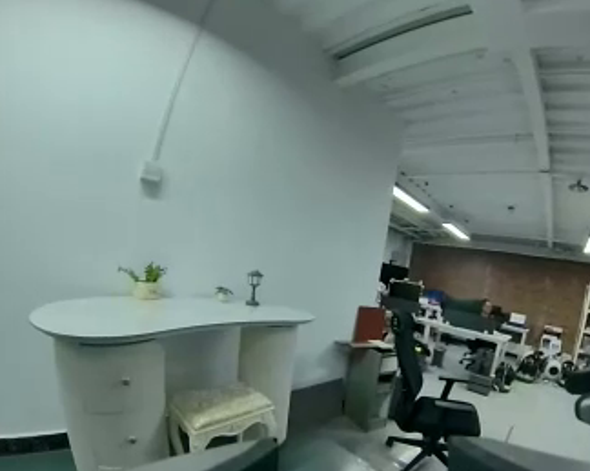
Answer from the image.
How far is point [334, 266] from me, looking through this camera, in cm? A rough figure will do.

221 cm

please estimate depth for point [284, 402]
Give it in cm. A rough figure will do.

131 cm

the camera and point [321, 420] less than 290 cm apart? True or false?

True

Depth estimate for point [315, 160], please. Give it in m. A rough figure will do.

2.06 m

